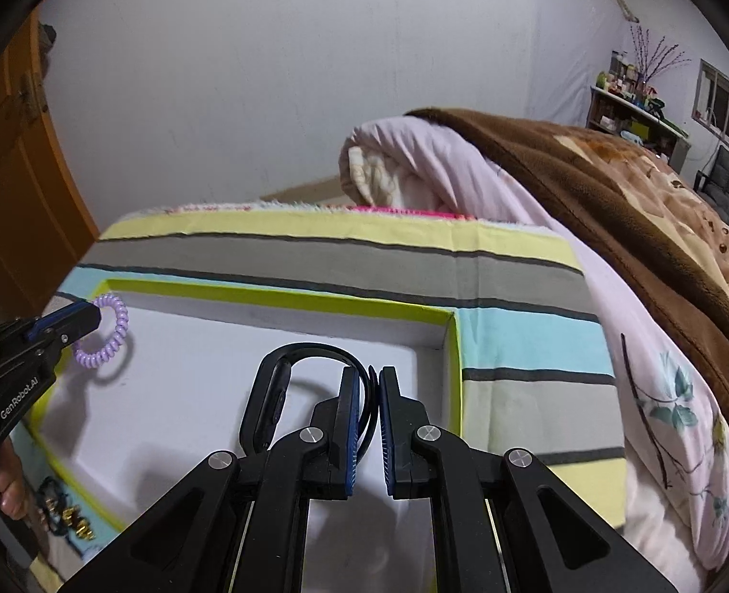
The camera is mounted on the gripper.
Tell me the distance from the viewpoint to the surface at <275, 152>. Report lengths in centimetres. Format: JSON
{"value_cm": 104.8}
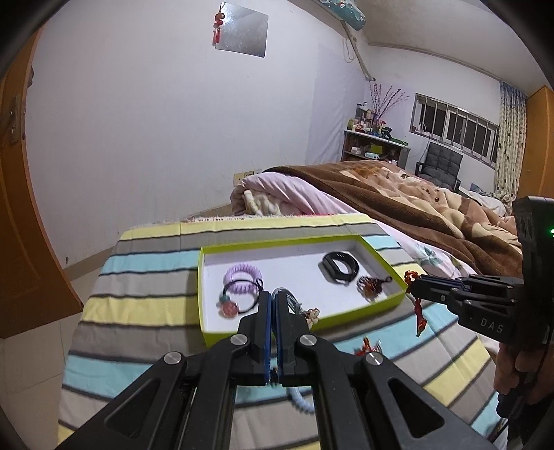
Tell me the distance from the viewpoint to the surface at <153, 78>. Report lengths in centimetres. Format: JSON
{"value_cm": 72.9}
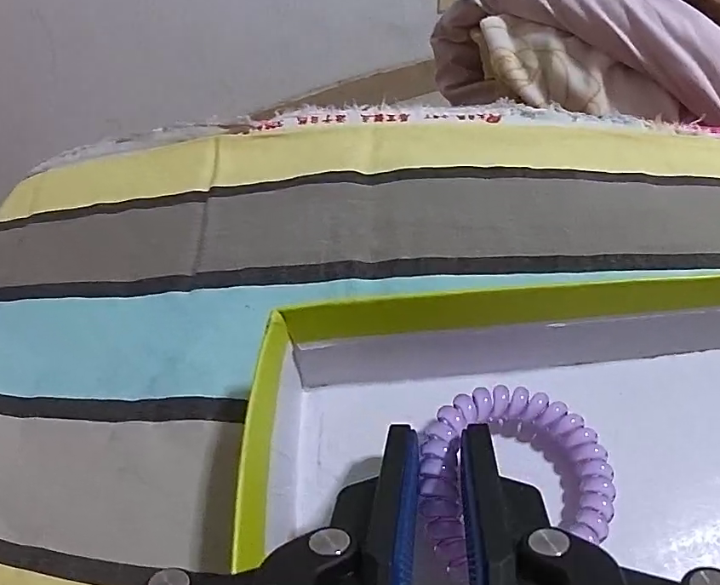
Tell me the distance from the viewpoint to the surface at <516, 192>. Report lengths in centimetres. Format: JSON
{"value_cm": 20.1}
